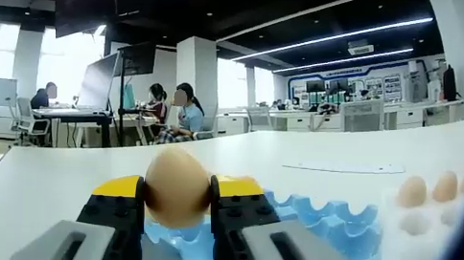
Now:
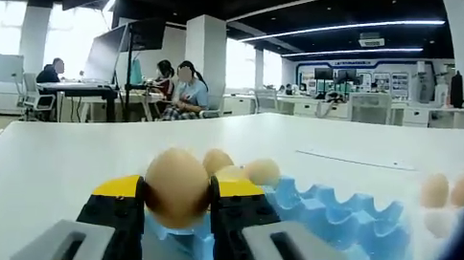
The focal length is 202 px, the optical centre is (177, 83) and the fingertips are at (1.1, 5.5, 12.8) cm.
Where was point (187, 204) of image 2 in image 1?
[186, 206]
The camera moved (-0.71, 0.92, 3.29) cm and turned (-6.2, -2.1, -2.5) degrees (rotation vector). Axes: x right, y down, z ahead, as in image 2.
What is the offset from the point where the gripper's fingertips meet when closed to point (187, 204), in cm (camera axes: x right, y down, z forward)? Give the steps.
Same point in image 1: (186, 206)
Lens distortion: too large to triangulate
Depth by eye ≈ 9.2 cm
Right of the camera ≈ 0.5 cm
Down from the camera ≈ 6.4 cm
Offset = (right, down, depth) - fingertips = (0.5, 6.4, 9.2) - (1.1, 5.5, 12.8) = (-0.6, 0.9, -3.6) cm
Would closing now pinch that exact spot? maybe
